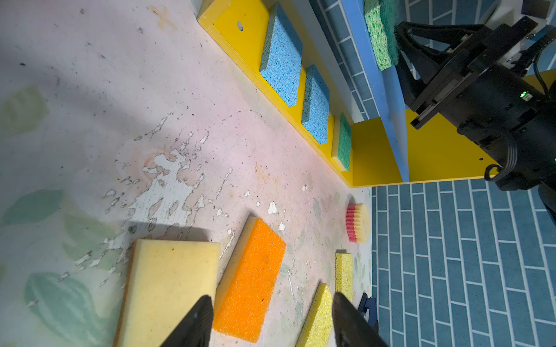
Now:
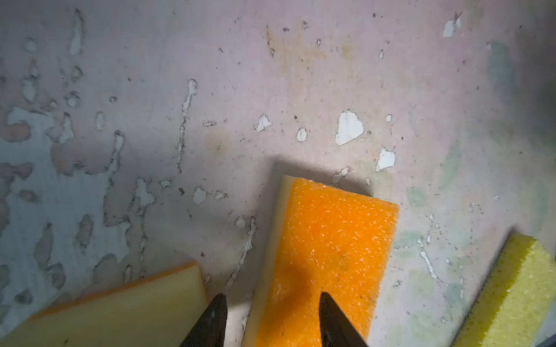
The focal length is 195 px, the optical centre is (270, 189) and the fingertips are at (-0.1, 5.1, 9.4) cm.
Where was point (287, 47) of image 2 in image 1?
[260, 171]
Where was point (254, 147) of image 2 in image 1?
[242, 201]
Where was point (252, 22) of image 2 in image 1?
[253, 159]
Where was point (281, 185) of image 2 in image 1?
[248, 220]
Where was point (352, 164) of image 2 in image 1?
[271, 223]
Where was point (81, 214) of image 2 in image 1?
[176, 199]
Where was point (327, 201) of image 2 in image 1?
[266, 230]
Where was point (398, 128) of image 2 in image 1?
[286, 216]
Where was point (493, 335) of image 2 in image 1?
[312, 334]
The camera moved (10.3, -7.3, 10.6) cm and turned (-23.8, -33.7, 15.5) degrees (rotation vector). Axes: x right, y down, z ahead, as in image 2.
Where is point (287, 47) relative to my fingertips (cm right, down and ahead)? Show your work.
Same point in image 1: (260, 171)
Lens distortion: small
With the camera's turn undone = (260, 171) rotated by (23.8, 33.7, -15.5) degrees = (374, 53)
Shift in x = 374 - 287 = 87 px
Pixels from centre = 374 - 270 = 104 px
Depth = (focal length · move right - pixels from centre · move ahead) / shift = (195 · 10.3 - 104 · 10.6) / 87 = (2008.5 - 1102.4) / 87 = 906.1 / 87 = 10.4 cm
Right of the camera ≈ 0.9 cm
Down from the camera ≈ -7.1 cm
From the fingertips = (right, down, depth) - fingertips = (0.9, -7.1, 10.4) - (-0.1, 5.1, 9.4) = (1.0, -12.2, 1.0) cm
Between the fingers? no
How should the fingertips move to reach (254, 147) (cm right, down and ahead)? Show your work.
Same point in image 1: (242, 201)
Lens distortion: small
With the camera's turn undone = (242, 201) rotated by (23.8, 33.7, -15.5) degrees = (358, 103)
Shift in x = 358 - 254 = 104 px
Pixels from centre = 358 - 270 = 88 px
Depth = (focal length · move right - pixels from centre · move ahead) / shift = (195 · 10.3 - 88 · 10.6) / 104 = (2008.5 - 932.8) / 104 = 1075.7 / 104 = 10.3 cm
Right of the camera = (x - centre x) · depth / focal length = (254 - 270) · 10.3 / 195 = -0.8 cm
Down from the camera = (y - centre y) · depth / focal length = (147 - 189) · 10.3 / 195 = -2.2 cm
From the fingertips = (right, down, depth) - fingertips = (-0.8, -2.2, 10.3) - (-0.1, 5.1, 9.4) = (-0.7, -7.3, 0.9) cm
Between the fingers? no
